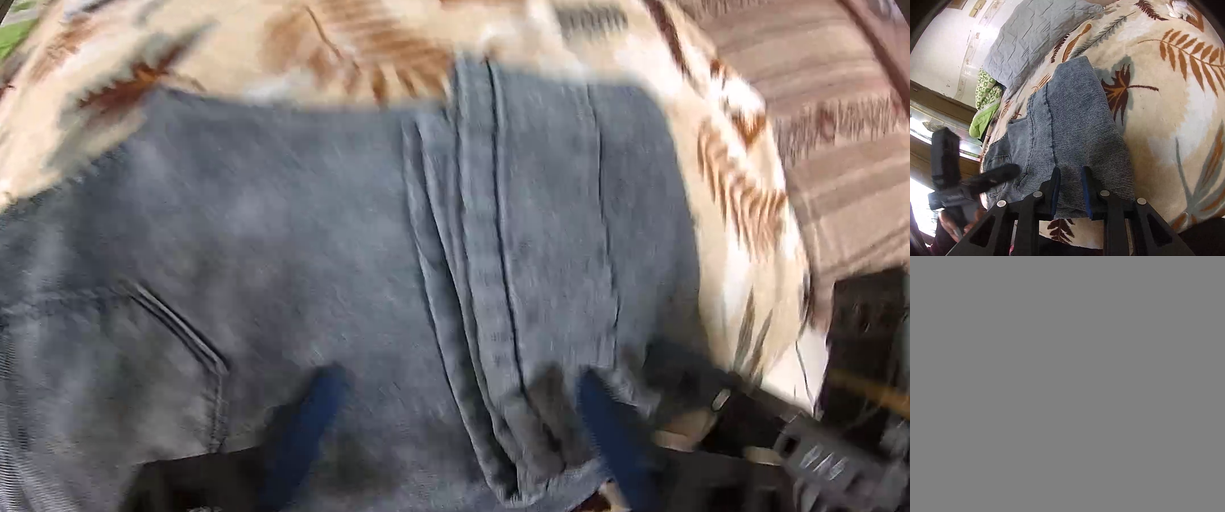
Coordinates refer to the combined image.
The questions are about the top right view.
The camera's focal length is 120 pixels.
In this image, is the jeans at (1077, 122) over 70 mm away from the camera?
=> yes
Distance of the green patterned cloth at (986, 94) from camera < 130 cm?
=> yes
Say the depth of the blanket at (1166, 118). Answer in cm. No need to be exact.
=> roughly 9 cm
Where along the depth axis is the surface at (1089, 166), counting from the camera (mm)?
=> roughly 113 mm
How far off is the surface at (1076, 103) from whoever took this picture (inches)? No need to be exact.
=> roughly 5 in
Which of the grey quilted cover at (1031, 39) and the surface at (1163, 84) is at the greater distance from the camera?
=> the grey quilted cover at (1031, 39)
